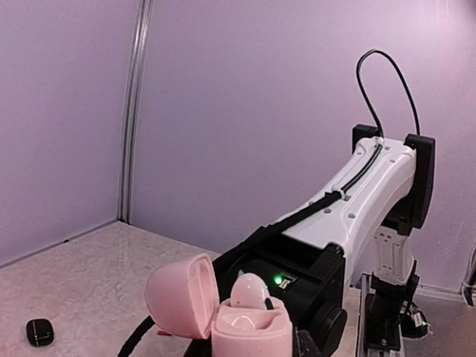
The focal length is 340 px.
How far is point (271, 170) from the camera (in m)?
0.86
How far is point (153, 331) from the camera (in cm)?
50.6
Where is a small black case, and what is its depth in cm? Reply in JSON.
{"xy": [39, 329], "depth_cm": 41.1}
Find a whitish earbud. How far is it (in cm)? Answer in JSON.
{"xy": [250, 290], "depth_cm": 9.6}
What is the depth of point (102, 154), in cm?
89.2
